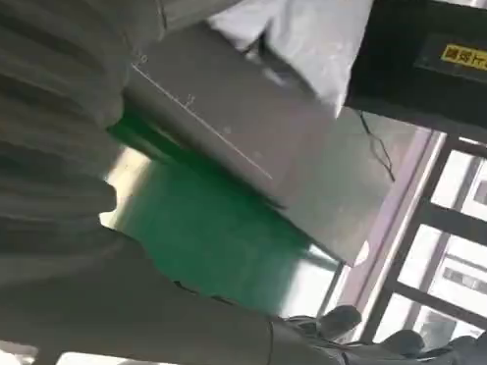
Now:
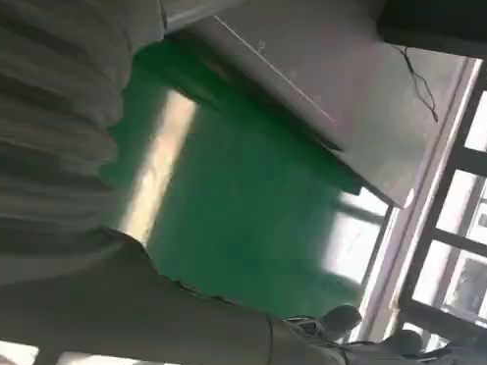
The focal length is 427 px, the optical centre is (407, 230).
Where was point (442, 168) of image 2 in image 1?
[407, 221]
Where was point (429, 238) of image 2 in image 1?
[390, 291]
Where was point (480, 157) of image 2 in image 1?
[446, 213]
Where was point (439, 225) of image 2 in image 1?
[401, 278]
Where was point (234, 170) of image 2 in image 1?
[161, 224]
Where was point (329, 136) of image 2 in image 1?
[270, 195]
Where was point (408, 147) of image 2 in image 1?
[362, 204]
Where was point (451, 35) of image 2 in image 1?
[401, 105]
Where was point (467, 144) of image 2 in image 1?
[434, 200]
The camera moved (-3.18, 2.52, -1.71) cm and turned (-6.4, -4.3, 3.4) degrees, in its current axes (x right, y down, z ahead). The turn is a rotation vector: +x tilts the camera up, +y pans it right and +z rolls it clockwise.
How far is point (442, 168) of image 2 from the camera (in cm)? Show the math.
Match in image 1: (407, 221)
Lens distortion: small
Corrected for the turn = (407, 221) rotated by (6.4, 4.3, -3.4) degrees = (437, 172)
Parallax in x = 437 − 442 = -5 px, too small to triangulate
Depth ≈ 304.5 cm
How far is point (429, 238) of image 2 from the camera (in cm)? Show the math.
Match in image 1: (390, 291)
Lens distortion: small
Corrected for the turn = (390, 291) rotated by (6.4, 4.3, -3.4) degrees = (424, 243)
Parallax in x = 424 − 429 = -5 px, too small to triangulate
Depth ≈ 300.2 cm
